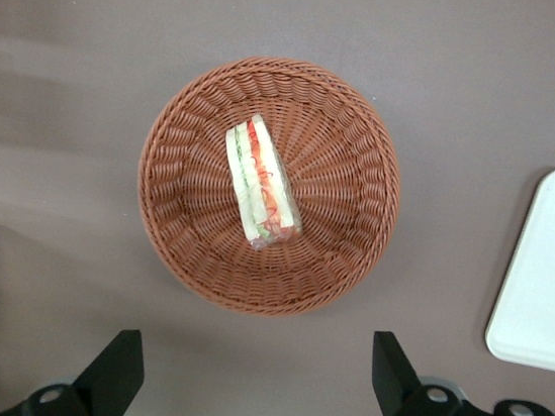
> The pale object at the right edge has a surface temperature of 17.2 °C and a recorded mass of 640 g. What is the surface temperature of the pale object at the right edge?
The surface temperature of the pale object is 17.2 °C.
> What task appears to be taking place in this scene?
A gripper appears to be picking up a wrapped sandwich from a basket or placing it there.
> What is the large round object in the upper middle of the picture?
A woven wicker basket
> Okay, the sandwich near (259,185) versus pixel (74,15): which one's closer to the camera?
Looks like the sandwich near (259,185).
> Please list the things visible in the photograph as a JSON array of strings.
["wrapped sandwich", "round wicker basket", "white object with rounded corners", "black gripper fingers", "grey surface"]
> camera to pixel (135,5) distance pls
Somewhere near 45.7 cm.
> The round reddish-brown wicker basket near (187,237) and the sandwich near (259,185): distance?
The distance is about 14.7 cm.
